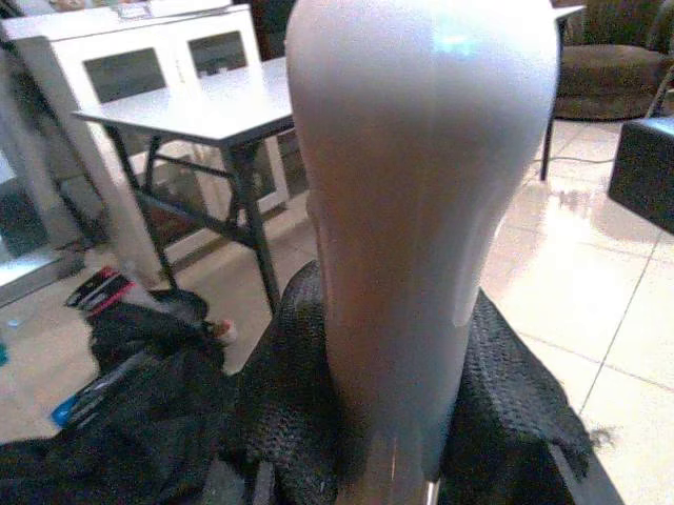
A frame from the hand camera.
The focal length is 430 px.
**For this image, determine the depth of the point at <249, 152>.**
692 mm

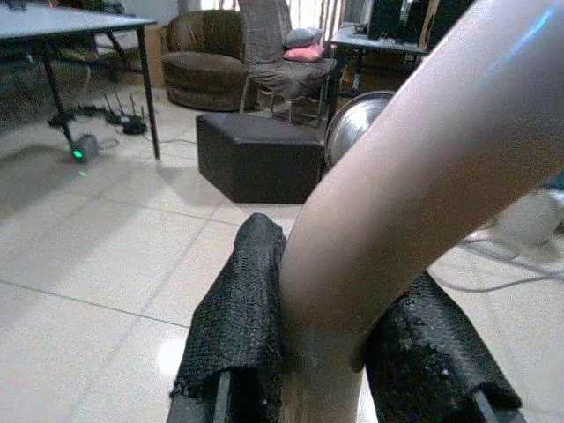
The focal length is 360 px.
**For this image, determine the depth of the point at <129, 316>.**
964 mm

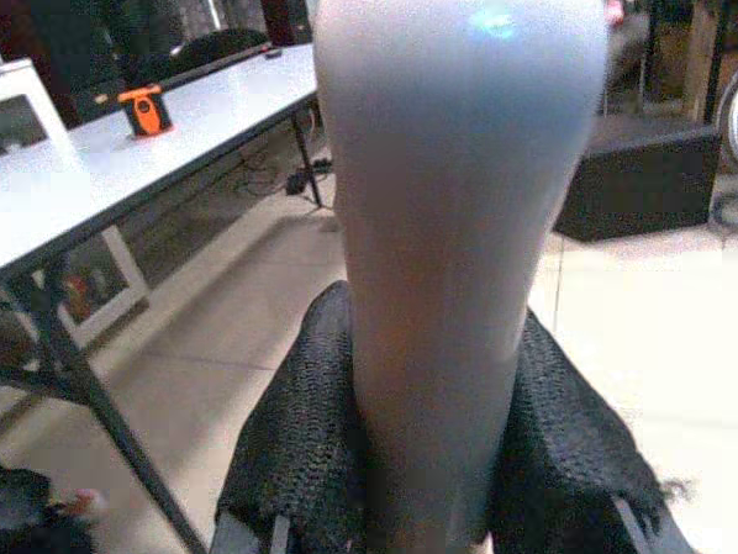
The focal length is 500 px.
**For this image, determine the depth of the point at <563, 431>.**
58 mm

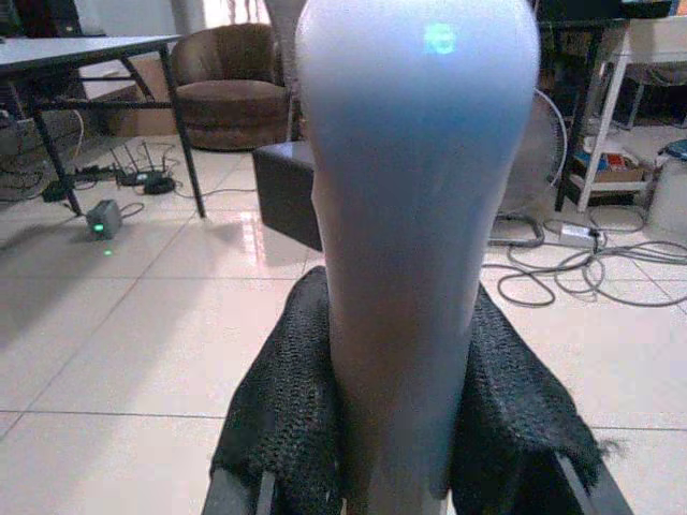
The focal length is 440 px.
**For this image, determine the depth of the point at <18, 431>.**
853 mm

